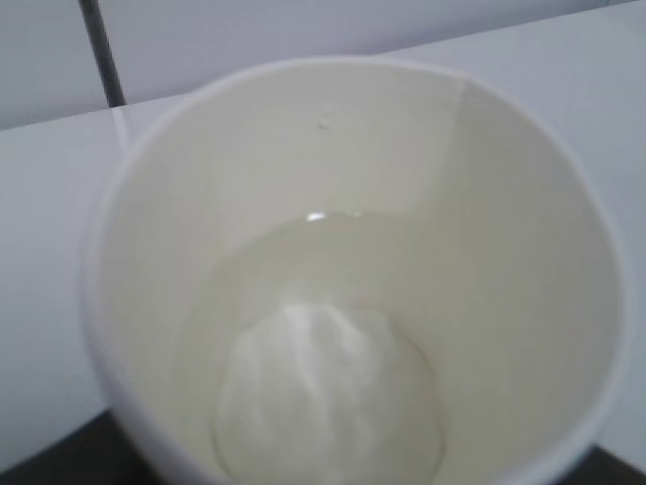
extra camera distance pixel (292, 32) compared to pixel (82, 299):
131 mm
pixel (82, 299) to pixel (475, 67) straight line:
256 mm
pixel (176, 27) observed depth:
255 mm
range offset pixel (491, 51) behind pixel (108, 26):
88 mm
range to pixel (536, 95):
278 mm
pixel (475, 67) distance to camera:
307 mm
